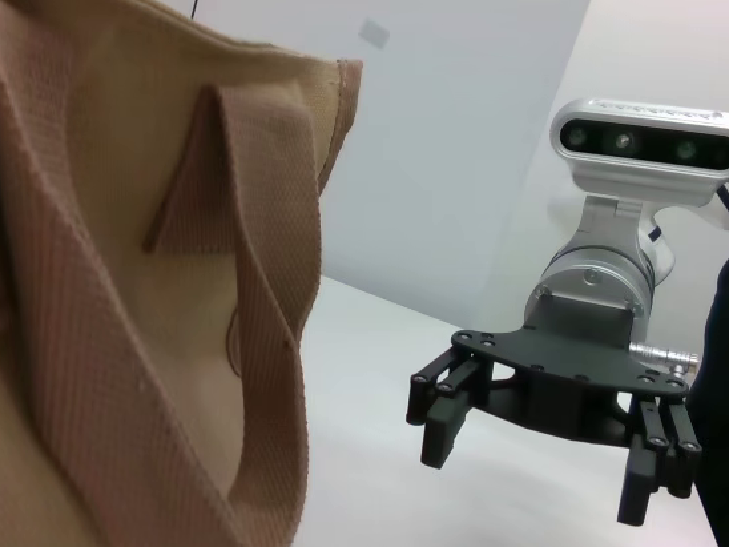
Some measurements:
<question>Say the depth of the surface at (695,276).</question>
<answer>1.53 m or so.</answer>
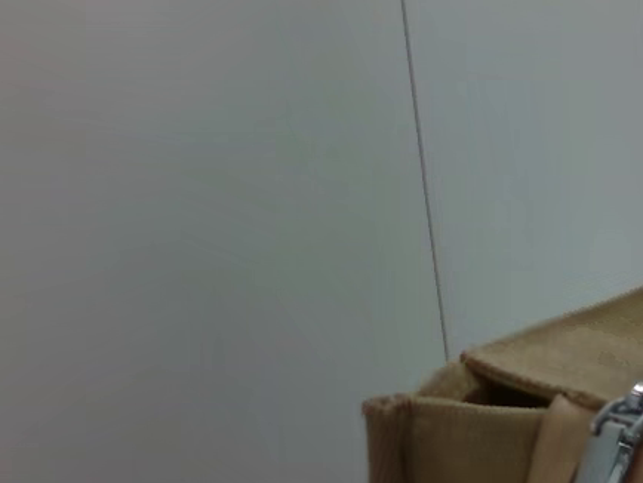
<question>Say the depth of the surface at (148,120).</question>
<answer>0.42 m or so.</answer>
